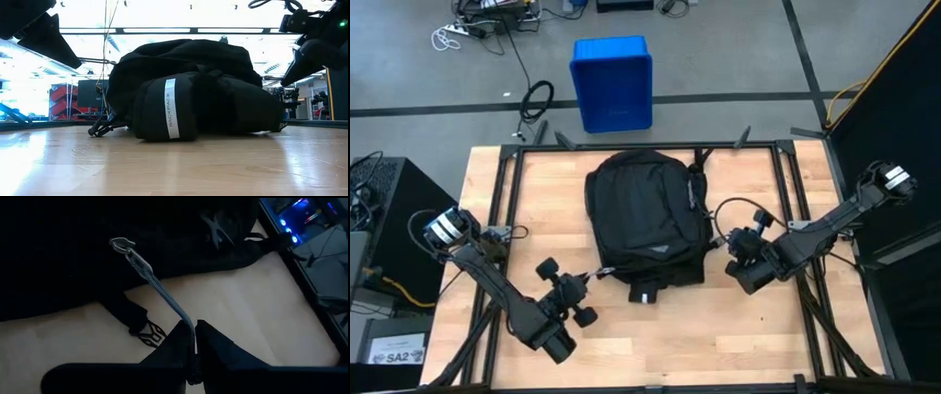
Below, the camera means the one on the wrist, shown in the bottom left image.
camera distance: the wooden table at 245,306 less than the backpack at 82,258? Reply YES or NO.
NO

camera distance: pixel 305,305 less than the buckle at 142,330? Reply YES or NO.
NO

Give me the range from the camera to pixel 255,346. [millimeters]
254 millimeters

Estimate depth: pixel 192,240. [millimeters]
254 millimeters

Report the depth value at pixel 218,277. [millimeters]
269 millimeters

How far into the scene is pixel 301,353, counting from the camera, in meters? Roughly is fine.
0.29 meters

